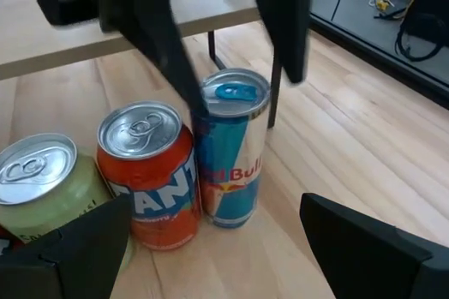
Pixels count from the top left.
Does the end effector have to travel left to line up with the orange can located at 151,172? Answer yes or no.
Yes.
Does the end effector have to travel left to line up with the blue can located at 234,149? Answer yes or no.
No.
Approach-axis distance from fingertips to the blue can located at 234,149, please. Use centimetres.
7.5 cm or so.
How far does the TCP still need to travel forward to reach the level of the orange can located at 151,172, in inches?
2.2 in forward.
